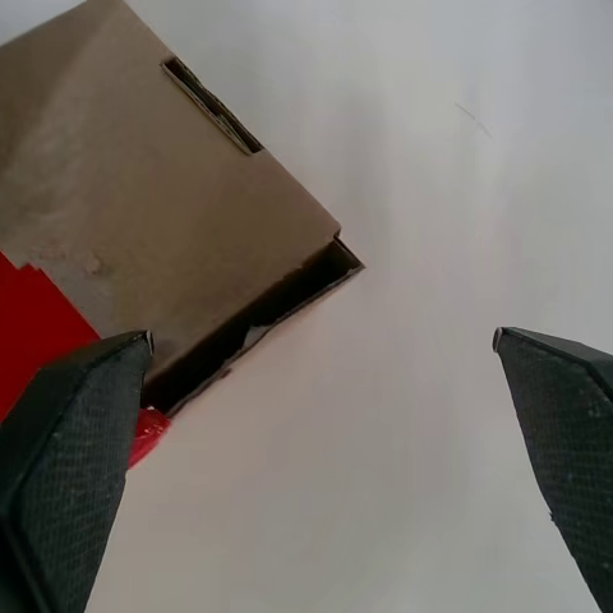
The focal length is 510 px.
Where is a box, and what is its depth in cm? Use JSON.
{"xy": [109, 173], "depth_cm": 11.3}
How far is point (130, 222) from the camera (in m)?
0.111
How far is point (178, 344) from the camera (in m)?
0.112
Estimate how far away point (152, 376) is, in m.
0.106
